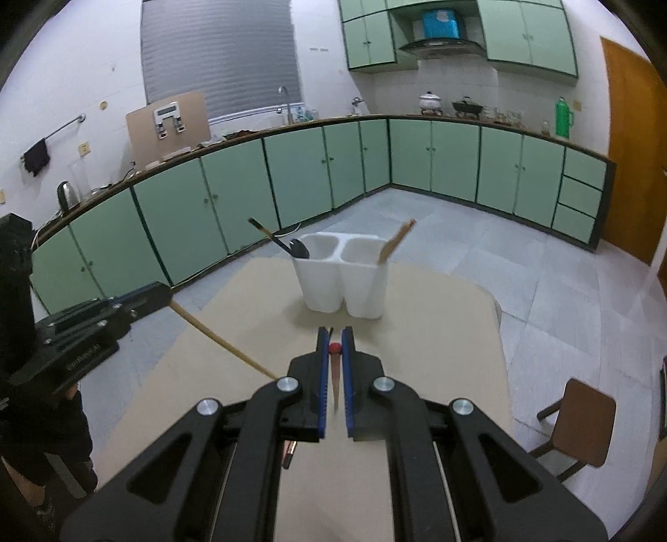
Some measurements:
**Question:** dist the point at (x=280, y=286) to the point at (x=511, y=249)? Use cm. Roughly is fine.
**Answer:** about 159 centimeters

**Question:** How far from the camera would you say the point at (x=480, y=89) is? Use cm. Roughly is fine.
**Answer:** about 168 centimeters

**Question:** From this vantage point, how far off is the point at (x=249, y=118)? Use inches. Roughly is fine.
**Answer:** about 71 inches

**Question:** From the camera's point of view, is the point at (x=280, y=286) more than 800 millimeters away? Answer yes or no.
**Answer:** no

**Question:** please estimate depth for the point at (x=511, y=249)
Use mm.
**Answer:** about 1418 millimeters

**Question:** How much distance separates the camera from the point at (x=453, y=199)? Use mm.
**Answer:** about 2102 millimeters

